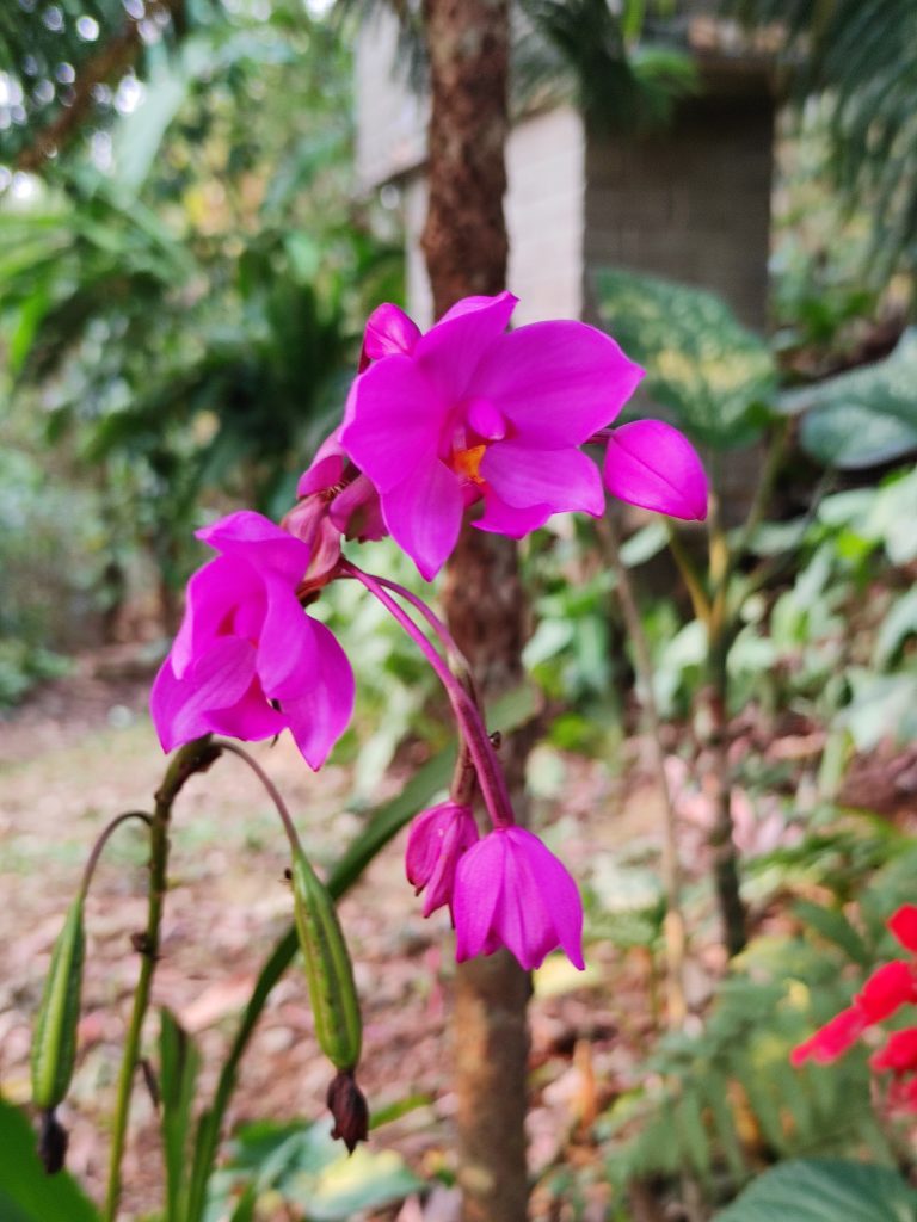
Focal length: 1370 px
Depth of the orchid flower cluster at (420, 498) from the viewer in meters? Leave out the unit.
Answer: 0.194
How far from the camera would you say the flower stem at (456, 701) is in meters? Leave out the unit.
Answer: 0.184
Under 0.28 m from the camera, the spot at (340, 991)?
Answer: Yes.
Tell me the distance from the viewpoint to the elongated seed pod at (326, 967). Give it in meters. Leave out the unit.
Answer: 0.207
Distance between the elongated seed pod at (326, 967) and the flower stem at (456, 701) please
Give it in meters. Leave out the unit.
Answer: 0.051
